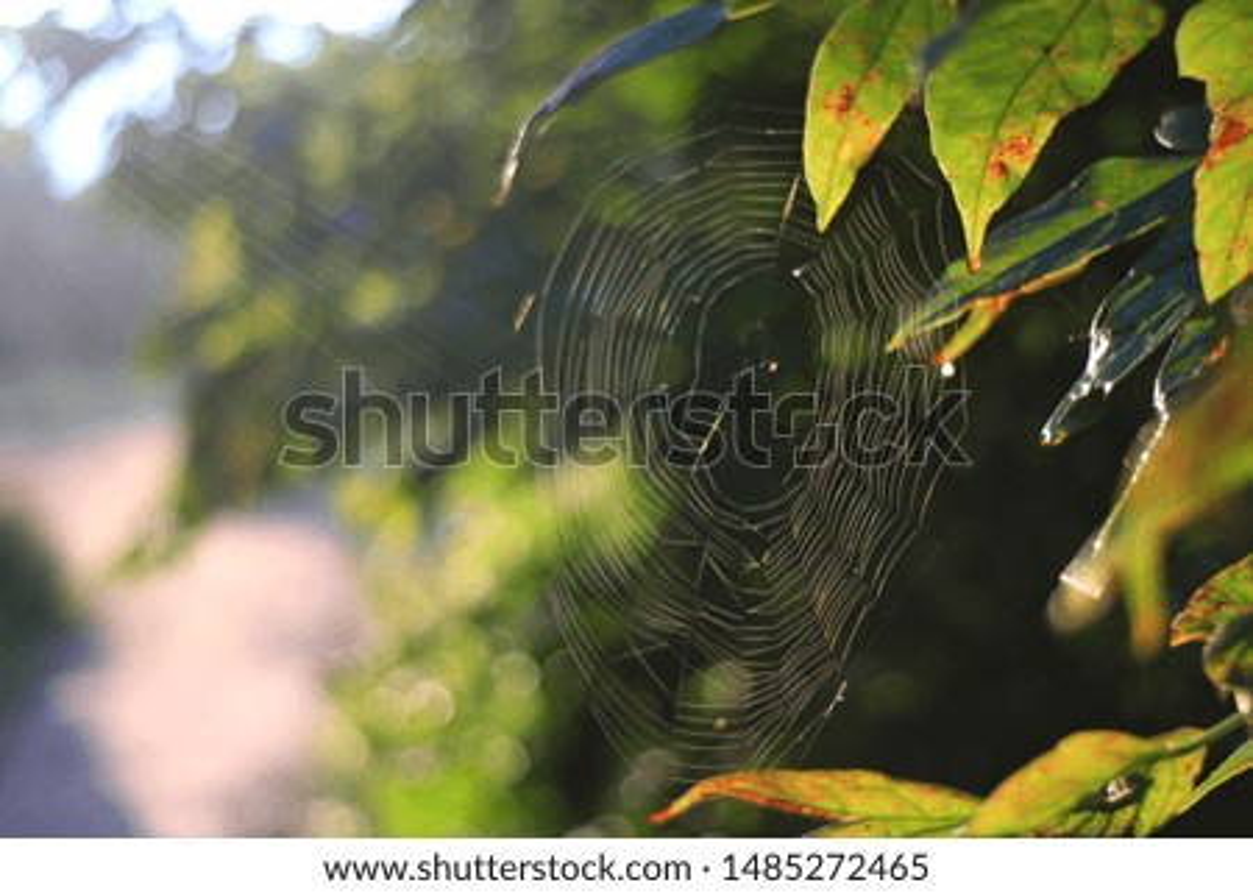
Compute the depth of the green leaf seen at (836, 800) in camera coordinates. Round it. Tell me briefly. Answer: 78 cm from the camera.
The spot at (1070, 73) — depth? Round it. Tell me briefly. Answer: 74 cm or so.
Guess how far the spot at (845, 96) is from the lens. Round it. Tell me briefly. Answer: Its depth is about 74 cm.
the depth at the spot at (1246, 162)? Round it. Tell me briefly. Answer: The depth is 73 cm.
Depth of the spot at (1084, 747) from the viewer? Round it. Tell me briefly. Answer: The camera is 73 cm from the spot at (1084, 747).
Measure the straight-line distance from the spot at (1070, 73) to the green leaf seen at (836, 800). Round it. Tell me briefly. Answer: Roughly 21 cm.
